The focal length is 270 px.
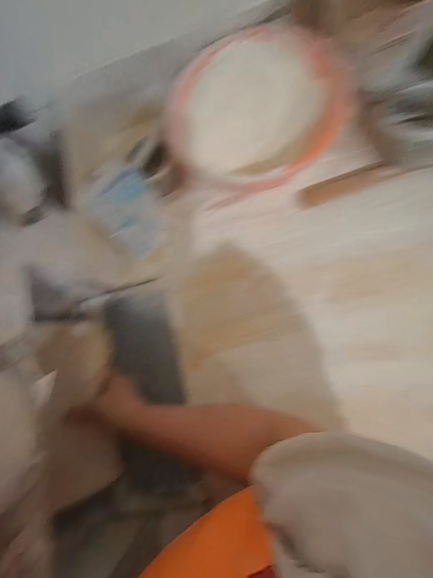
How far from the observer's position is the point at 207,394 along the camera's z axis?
1.516ft

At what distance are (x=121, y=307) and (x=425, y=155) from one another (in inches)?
22.05

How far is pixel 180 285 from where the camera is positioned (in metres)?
0.51

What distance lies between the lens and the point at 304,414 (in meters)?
0.43

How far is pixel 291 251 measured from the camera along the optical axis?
488 mm

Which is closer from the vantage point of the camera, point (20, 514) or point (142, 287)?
point (20, 514)

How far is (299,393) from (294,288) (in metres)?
0.17

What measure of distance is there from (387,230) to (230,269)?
0.27 m

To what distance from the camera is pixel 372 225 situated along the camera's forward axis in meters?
0.46

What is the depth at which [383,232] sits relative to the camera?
18.23 inches

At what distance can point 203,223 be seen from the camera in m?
0.51

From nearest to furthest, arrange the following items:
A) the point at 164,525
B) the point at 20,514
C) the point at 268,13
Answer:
1. the point at 20,514
2. the point at 164,525
3. the point at 268,13

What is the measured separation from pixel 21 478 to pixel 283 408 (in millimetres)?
344

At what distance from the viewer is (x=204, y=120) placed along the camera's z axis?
485mm

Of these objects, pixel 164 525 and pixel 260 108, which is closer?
pixel 164 525

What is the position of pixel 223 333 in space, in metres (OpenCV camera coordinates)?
(0.012, 0.080, 0.495)

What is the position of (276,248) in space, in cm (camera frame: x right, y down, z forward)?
(10.8, -7.3, 49.4)

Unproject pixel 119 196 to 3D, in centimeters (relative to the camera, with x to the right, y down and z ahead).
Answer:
(-16.4, -15.8, 46.7)

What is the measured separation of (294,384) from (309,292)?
157 mm

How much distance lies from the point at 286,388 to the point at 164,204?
386 millimetres

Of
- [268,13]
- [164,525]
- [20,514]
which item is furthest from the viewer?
[268,13]

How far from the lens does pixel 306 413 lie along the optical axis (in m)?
0.43
